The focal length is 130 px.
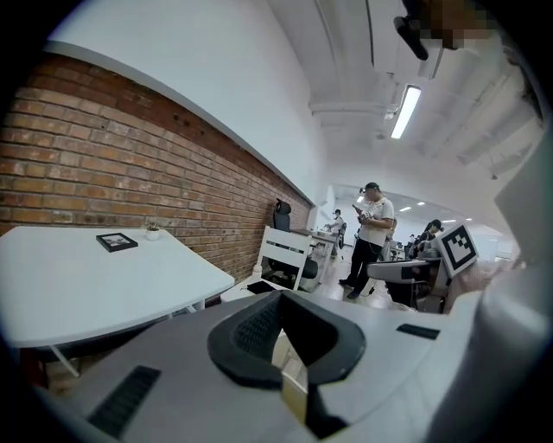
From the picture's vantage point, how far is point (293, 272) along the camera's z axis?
4.333 feet

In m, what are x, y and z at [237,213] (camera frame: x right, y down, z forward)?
(-0.353, -0.083, 1.103)

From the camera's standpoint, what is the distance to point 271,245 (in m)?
0.987

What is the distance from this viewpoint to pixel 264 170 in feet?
4.288

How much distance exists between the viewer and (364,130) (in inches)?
83.85

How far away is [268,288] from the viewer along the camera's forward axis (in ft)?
2.707

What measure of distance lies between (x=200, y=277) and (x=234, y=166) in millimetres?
892

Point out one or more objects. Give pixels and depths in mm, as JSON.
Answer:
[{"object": "person", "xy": [372, 239], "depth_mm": 1528}]

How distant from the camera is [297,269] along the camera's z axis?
1.308m

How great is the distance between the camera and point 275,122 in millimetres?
1044

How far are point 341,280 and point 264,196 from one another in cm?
194.3

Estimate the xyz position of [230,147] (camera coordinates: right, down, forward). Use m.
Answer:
(-0.356, -0.566, 0.870)

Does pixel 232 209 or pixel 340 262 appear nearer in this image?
pixel 232 209

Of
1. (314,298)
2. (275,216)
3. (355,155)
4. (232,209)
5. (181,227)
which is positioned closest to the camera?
(314,298)

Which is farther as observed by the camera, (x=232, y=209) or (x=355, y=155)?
(x=355, y=155)

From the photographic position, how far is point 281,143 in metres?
1.218

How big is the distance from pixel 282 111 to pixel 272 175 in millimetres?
697

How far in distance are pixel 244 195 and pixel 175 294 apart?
3.338 ft
